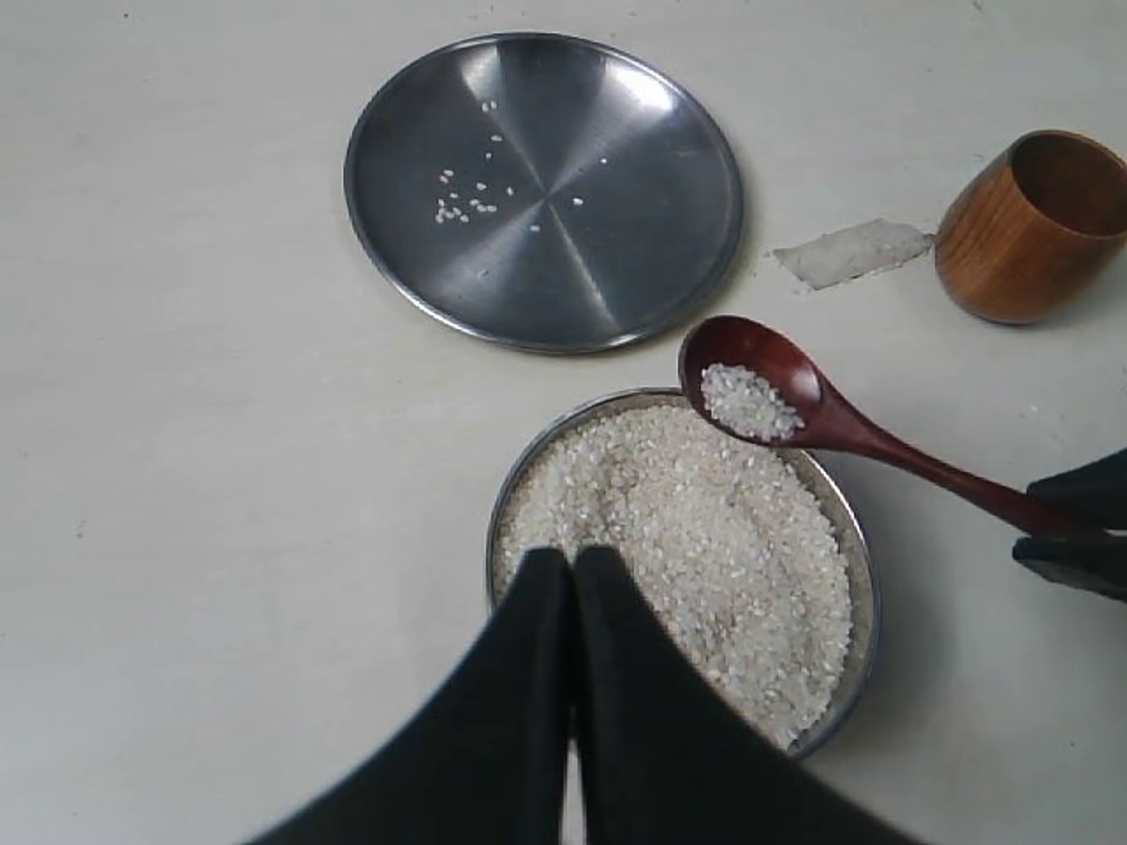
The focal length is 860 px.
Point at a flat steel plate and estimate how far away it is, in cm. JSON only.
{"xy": [548, 185], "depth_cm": 45.2}
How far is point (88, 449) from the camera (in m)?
0.356
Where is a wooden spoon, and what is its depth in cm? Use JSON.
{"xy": [761, 393], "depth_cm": 32.4}
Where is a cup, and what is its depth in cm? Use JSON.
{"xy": [1038, 231], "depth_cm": 39.4}
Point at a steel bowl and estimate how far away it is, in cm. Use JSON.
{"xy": [513, 514], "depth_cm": 30.5}
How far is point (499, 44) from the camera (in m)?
0.479
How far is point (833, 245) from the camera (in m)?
0.465
